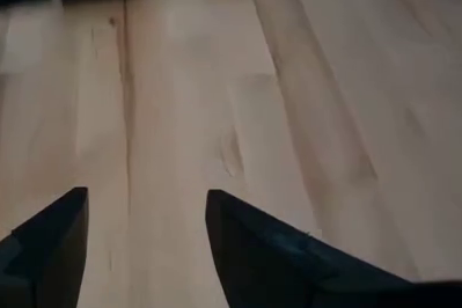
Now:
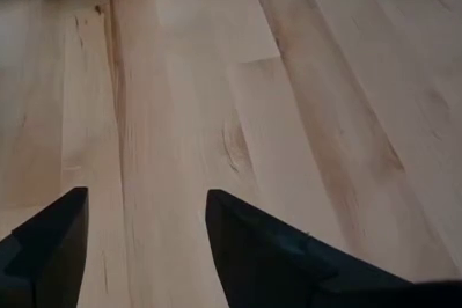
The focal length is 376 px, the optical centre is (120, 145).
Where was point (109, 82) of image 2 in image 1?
[120, 90]
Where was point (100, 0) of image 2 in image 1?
[114, 13]
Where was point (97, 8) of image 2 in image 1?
[112, 20]
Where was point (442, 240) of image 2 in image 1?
[406, 242]
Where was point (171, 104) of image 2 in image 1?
[175, 113]
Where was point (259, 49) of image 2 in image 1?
[257, 64]
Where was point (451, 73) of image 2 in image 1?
[427, 95]
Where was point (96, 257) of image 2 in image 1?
[103, 246]
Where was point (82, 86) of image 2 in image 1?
[95, 92]
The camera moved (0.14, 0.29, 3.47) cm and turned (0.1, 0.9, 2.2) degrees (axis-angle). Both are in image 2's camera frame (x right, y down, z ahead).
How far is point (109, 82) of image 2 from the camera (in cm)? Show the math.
In image 1: (120, 90)
Lens distortion: small
Corrected for the turn = (120, 90) rotated by (-0.1, -0.9, -2.2) degrees = (112, 91)
Shift in y = 91 - 82 = 9 px, too small to triangulate
Depth ~ 32.8 cm
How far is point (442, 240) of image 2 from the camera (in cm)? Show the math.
In image 1: (406, 242)
Lens distortion: too large to triangulate
Depth ~ 21.7 cm
